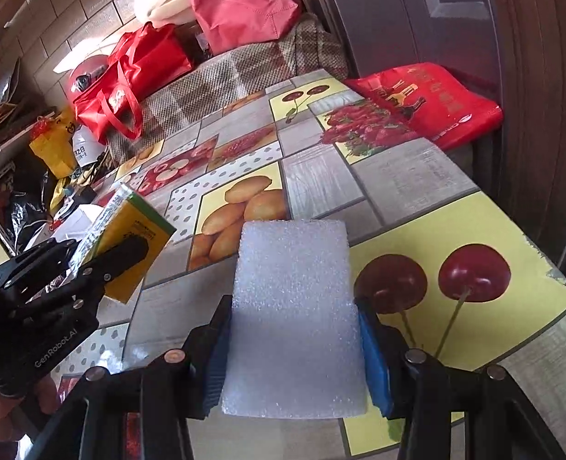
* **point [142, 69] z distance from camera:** 0.604 meters
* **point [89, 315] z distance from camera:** 0.119 meters
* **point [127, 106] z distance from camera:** 0.663 meters
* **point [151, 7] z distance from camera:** 0.567 meters
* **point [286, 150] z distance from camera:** 0.315 meters
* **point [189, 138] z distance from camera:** 0.542 meters
